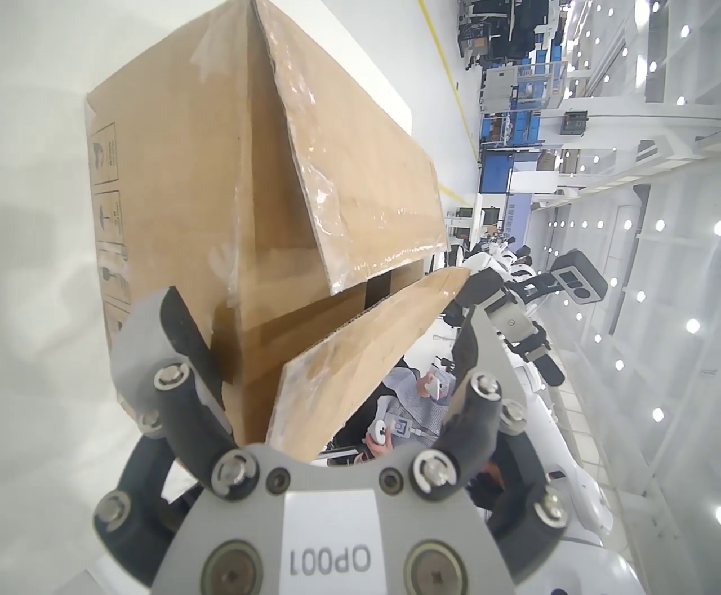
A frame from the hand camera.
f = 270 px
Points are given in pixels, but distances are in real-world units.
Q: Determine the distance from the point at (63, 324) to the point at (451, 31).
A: 499 cm
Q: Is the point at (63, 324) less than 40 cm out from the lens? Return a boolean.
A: true
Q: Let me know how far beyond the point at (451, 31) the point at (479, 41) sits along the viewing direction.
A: 53 cm
